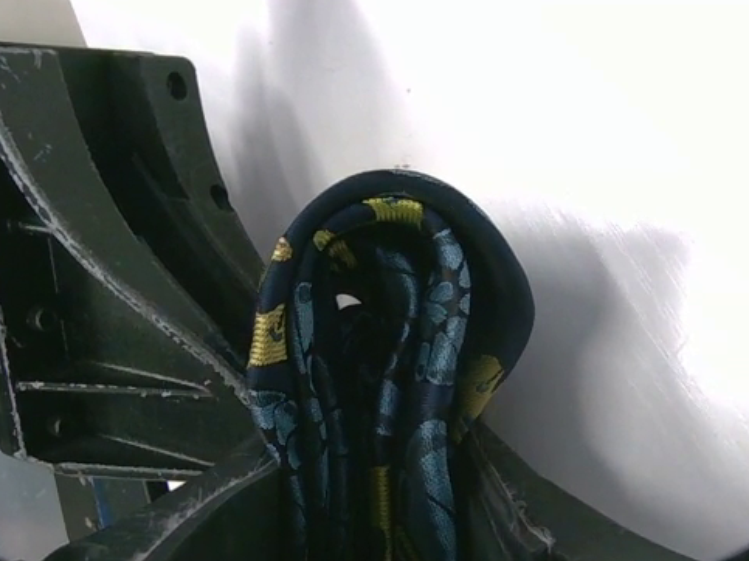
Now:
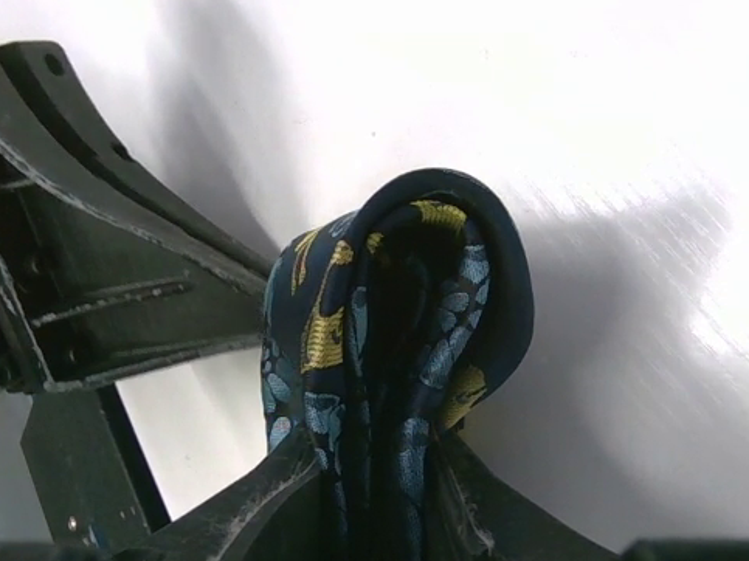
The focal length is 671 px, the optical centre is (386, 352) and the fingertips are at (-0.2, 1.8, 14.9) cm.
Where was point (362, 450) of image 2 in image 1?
[315, 445]
